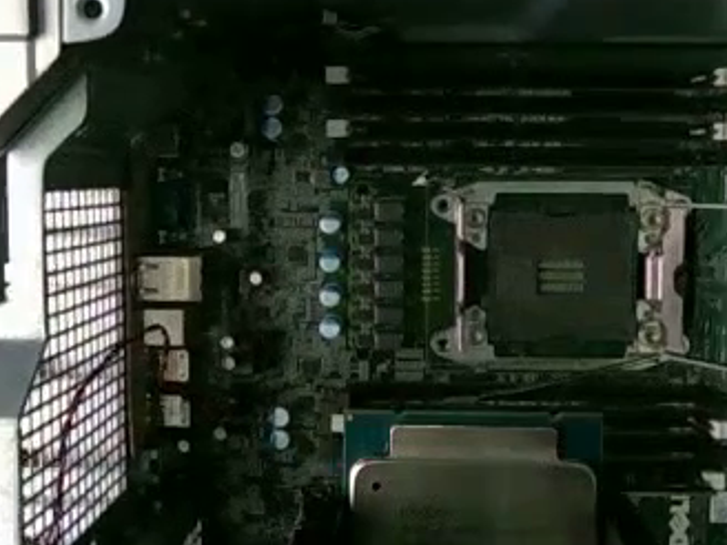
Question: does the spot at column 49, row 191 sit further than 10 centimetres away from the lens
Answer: yes

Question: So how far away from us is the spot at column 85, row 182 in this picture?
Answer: 28.9 centimetres

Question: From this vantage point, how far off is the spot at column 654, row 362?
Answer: 34.6 centimetres

